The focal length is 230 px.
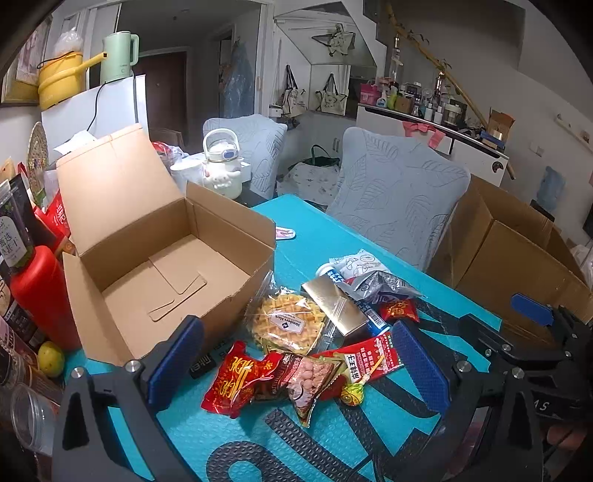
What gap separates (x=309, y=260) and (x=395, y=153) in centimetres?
49.6

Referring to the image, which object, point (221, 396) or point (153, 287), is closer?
point (221, 396)

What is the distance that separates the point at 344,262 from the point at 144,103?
1.005 meters

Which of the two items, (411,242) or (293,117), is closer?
(411,242)

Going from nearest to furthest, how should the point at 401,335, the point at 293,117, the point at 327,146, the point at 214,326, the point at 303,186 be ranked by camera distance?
the point at 401,335, the point at 214,326, the point at 303,186, the point at 293,117, the point at 327,146

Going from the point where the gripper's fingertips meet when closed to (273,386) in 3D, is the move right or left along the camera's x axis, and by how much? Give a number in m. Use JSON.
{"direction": "left", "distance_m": 0.021}

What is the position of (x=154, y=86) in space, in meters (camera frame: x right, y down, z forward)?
(-2.130, -2.485, 2.267)

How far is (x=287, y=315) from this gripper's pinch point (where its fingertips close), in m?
0.138

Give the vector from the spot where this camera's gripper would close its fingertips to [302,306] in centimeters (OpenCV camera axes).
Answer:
(0.9, 3.2, 13.8)

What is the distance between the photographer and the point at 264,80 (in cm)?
151.7

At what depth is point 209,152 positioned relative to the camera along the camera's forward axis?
1.631 ft

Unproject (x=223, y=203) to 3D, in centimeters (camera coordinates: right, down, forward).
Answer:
(-10.7, -7.0, 32.3)

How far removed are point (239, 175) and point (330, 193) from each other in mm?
1307

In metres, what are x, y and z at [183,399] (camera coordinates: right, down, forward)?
(-0.131, 0.175, 0.201)

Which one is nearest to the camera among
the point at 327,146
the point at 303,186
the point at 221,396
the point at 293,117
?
the point at 221,396

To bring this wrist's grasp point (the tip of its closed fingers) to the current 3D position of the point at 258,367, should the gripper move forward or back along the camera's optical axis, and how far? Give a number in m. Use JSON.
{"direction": "forward", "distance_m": 0.082}

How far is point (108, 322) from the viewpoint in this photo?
0.216 metres

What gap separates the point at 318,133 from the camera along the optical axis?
2.113 meters

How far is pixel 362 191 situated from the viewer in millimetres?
699

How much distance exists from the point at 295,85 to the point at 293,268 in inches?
81.74

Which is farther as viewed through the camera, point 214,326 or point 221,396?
point 214,326

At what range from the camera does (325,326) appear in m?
0.262

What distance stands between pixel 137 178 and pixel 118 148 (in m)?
0.103

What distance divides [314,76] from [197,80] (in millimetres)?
1889

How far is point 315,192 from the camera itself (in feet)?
5.558

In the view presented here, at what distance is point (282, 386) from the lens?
0.190 meters

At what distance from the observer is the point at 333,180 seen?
181.0 cm
